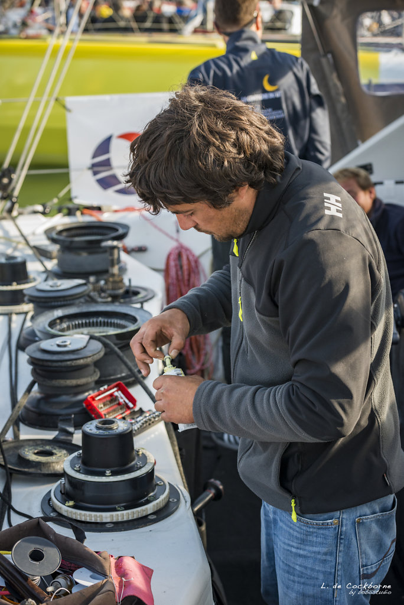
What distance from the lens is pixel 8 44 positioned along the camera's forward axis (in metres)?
7.22

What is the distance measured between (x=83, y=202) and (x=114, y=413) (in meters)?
3.38

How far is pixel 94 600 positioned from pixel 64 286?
5.22ft

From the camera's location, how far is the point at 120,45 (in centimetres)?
723

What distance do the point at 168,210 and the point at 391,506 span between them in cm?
69

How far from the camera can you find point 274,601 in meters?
1.49

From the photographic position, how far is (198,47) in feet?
24.1

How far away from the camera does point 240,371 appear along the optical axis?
1.22m

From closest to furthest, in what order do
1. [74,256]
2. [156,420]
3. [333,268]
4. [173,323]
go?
[333,268] < [173,323] < [156,420] < [74,256]

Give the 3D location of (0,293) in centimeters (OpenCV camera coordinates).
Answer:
(-80, -3, 260)

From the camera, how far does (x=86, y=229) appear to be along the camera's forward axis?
124 inches

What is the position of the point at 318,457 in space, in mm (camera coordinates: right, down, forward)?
(200, 266, 1126)

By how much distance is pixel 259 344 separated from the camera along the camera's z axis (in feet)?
3.74

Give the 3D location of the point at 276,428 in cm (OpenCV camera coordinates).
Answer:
(11, 19, 100)

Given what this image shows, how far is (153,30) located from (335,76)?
5662 mm

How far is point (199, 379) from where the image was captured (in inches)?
44.3

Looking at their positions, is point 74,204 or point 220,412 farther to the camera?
point 74,204

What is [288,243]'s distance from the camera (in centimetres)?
98

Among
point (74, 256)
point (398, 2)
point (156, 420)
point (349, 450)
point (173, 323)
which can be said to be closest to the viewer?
point (349, 450)

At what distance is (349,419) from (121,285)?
5.80 feet

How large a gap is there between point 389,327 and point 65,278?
1915 mm

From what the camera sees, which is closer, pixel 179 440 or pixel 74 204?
pixel 179 440
